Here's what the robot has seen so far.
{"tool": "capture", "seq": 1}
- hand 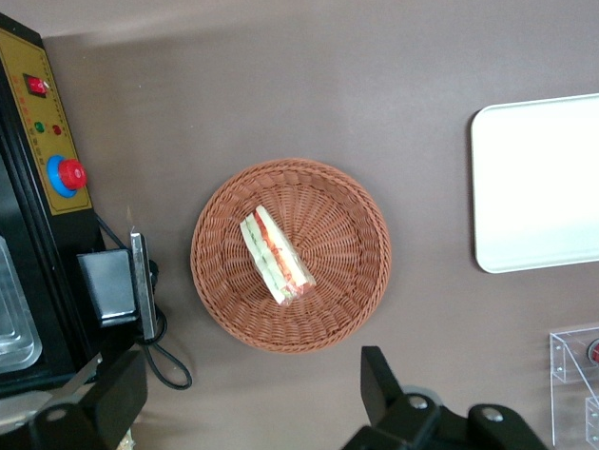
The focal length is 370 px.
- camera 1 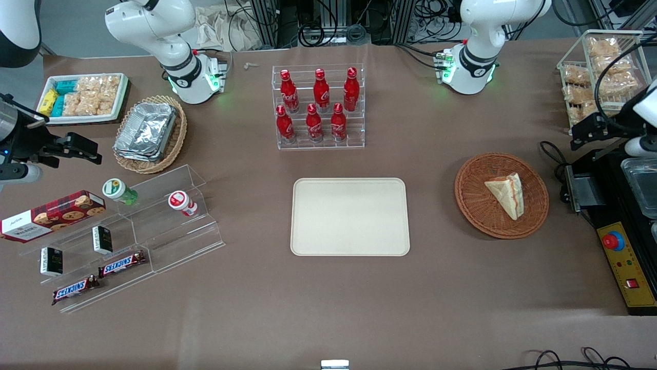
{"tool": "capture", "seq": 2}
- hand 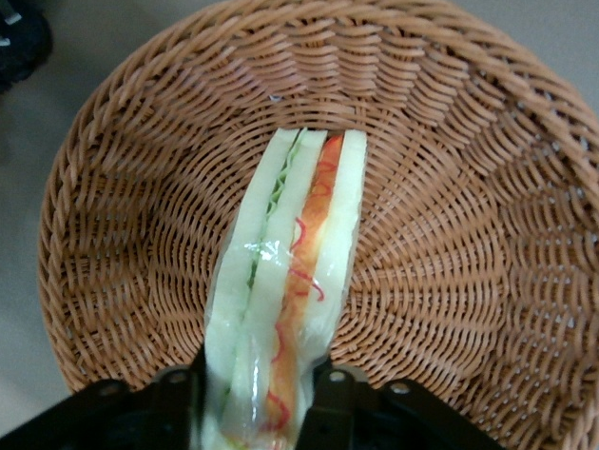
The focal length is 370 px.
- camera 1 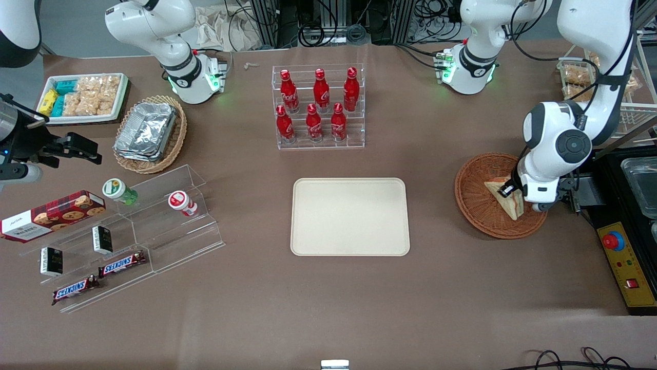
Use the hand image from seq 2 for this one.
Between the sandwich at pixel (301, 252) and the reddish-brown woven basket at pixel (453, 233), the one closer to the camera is the sandwich.
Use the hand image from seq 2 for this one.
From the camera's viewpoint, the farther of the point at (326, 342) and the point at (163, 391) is the point at (326, 342).
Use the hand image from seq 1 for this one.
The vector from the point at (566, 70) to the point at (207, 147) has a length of 55.8cm.
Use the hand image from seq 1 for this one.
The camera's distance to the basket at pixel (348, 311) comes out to 57.4cm.
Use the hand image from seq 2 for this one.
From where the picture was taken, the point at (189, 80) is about 17.5cm away.
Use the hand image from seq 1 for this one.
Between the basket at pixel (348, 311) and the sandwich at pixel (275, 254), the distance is 16.3cm.
